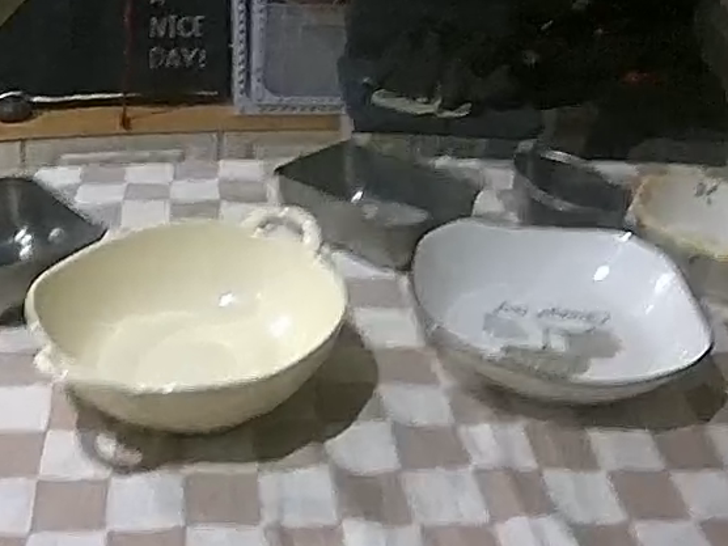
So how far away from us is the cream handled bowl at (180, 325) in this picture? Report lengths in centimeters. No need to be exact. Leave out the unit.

62

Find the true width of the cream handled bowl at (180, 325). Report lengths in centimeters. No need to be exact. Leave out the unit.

18

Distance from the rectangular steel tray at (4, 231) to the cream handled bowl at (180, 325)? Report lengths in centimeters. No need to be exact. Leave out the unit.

18

